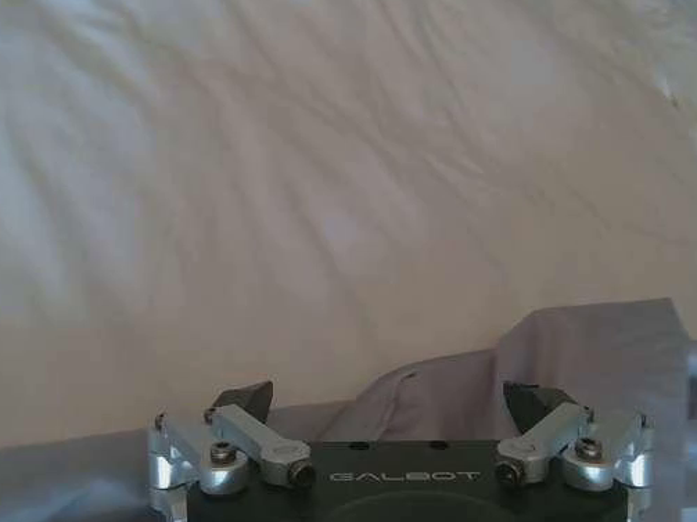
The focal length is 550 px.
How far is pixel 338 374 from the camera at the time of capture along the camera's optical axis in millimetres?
267

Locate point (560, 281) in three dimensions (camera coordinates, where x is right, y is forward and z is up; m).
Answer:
(0.163, 0.416, -0.016)

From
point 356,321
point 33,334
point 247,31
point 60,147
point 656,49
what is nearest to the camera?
point 33,334

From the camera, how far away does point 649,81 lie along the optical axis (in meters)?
0.794

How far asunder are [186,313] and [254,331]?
32 mm

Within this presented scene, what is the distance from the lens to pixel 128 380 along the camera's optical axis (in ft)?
0.693

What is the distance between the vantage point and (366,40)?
420 millimetres

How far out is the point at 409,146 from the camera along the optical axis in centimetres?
39.3

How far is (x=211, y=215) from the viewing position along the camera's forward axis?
266mm

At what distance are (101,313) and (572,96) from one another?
22.14 inches

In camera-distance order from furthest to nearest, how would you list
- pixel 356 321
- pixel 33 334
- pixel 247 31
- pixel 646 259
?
1. pixel 646 259
2. pixel 247 31
3. pixel 356 321
4. pixel 33 334

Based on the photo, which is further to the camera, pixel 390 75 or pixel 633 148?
pixel 633 148

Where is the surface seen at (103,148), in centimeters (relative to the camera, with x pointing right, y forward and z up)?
(-11.2, 25.0, 5.1)

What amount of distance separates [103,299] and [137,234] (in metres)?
0.035

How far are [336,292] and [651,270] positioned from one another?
364mm

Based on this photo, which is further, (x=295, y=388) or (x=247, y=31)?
(x=247, y=31)

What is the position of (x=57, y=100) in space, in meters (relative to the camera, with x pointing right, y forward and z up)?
(-0.131, 0.248, 0.073)

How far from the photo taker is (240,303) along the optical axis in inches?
10.01

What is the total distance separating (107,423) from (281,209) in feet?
0.454

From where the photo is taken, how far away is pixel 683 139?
744 millimetres

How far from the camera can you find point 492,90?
20.42 inches

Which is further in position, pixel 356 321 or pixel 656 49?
pixel 656 49

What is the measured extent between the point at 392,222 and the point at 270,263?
0.098 metres
